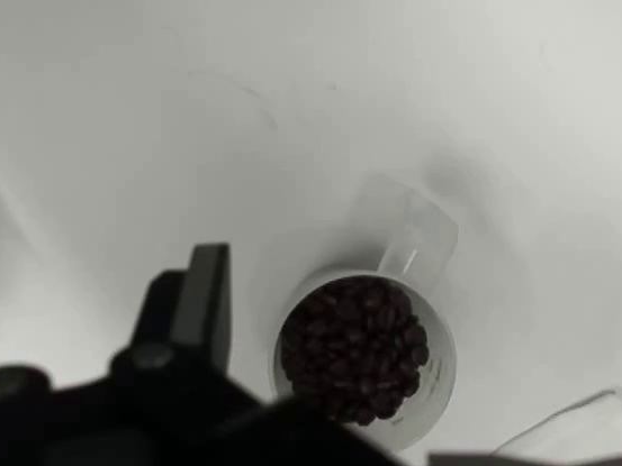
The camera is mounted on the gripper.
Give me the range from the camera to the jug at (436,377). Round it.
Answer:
0.43 metres
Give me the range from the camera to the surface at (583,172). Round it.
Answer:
0.46 metres
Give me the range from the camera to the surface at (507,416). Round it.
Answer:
0.47 metres
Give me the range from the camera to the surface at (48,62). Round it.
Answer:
0.44 metres
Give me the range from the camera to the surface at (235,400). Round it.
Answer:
0.11 metres
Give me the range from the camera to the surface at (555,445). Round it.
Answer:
0.47 metres
